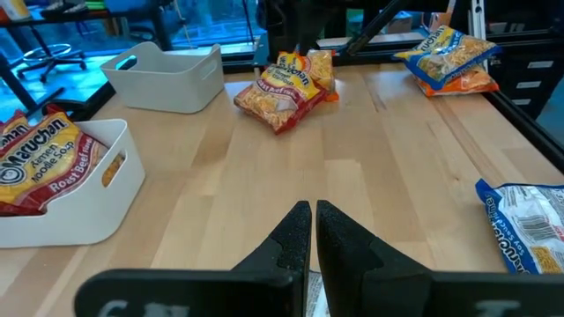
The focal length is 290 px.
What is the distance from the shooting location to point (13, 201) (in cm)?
28.4

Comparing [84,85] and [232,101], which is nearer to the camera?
[232,101]

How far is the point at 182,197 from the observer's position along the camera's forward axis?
36.7 cm

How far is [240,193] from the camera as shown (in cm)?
36.4

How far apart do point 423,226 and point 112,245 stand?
34.5cm

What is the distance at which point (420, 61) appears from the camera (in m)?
0.488

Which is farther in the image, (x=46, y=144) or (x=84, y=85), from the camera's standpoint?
(x=84, y=85)

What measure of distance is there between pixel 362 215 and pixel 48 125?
371 millimetres

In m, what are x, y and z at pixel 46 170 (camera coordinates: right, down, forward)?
(-0.262, 0.010, 0.310)

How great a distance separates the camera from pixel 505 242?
0.859 ft

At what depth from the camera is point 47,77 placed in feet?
9.441

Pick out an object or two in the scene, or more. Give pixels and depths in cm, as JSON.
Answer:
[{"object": "blue-and-white packet", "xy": [528, 223], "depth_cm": 26.3}]

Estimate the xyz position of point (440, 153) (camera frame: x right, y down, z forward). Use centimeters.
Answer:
(21.4, -1.0, 39.0)

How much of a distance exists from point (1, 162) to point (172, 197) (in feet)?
0.561

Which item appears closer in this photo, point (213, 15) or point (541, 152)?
point (541, 152)

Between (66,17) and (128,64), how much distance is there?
1583 millimetres

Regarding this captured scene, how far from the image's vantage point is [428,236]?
0.973 feet

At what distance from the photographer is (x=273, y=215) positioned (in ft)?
1.095
